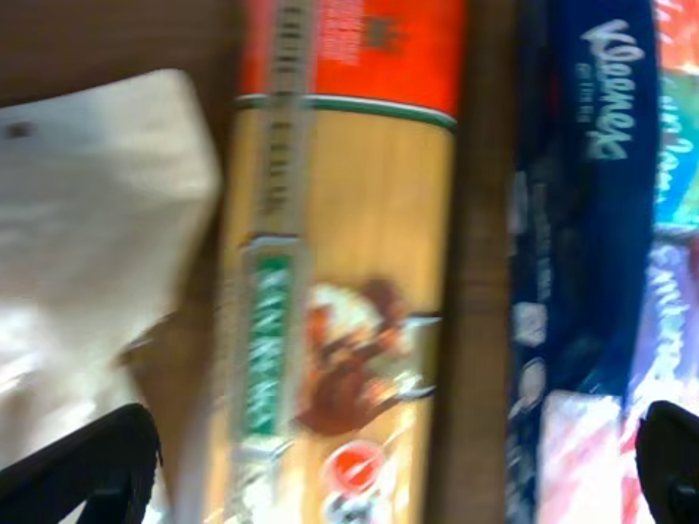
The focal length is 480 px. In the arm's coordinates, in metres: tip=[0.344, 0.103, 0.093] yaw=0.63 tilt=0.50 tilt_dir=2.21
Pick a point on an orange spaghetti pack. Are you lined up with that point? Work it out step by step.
Orange spaghetti pack: at (331, 303)
Where the gripper would land: (408, 365)
Error right in the image ≈ -0.028 m
Error up in the image ≈ 0.023 m
Image right, in the arm's axes = (cos(yaw), sin(yaw)) = (cos(0.63), sin(0.63)) = (0.808, 0.589)
Image up, in the arm's axes = (-sin(yaw), cos(yaw)) = (-0.589, 0.808)
Move = error right * image right + error up * image up = -0.028 * (0.808, 0.589) + 0.023 * (-0.589, 0.808) = (-0.036, 0.002) m
Target = tip + move = (0.344, 0.103) + (-0.036, 0.002) = (0.308, 0.105) m
Length of the move = sqrt((-0.036)^2 + 0.002^2) = 0.036 m
Lined up (within 0.02 m)? 0.036 >= 0.02, so no
